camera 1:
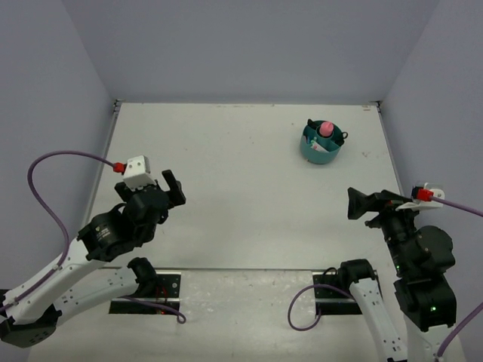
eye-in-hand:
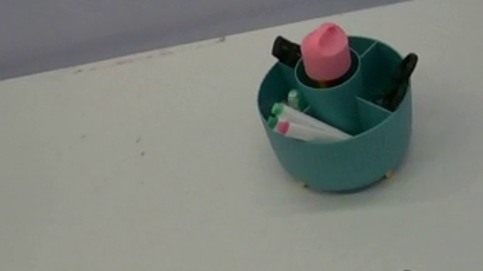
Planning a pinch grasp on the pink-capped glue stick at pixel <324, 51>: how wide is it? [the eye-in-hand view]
It measures about 1.6 in.
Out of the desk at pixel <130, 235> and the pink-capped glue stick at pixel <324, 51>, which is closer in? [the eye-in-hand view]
Looks like the pink-capped glue stick.
